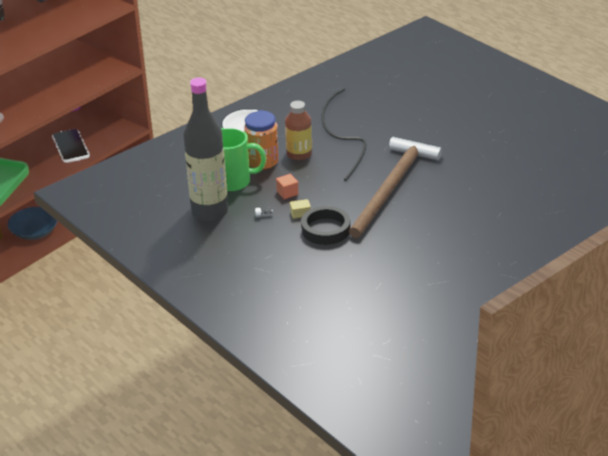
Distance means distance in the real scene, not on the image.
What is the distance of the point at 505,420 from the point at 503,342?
6.13 inches

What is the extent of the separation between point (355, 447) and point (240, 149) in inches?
30.65

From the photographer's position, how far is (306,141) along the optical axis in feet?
8.878

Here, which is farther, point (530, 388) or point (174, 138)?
point (174, 138)

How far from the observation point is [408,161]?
2672 millimetres

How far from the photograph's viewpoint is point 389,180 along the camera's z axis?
2.611 m

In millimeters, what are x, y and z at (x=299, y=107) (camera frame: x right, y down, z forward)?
(-9, -253, 2667)

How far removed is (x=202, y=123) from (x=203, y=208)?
191 mm

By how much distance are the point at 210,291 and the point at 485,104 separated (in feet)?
2.880

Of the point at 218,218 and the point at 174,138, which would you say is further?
the point at 174,138

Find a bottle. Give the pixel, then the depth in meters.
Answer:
(204, 158), 2.469 meters

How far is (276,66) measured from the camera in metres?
4.393

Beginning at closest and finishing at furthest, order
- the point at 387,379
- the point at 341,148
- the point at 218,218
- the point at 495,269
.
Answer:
the point at 387,379 → the point at 495,269 → the point at 218,218 → the point at 341,148

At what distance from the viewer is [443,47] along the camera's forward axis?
3.107 meters

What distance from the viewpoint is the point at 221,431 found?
2999 mm

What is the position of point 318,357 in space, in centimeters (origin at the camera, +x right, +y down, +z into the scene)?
(2.6, 22.8, 222.5)

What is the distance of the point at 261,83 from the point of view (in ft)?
14.114

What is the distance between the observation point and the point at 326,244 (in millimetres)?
2485
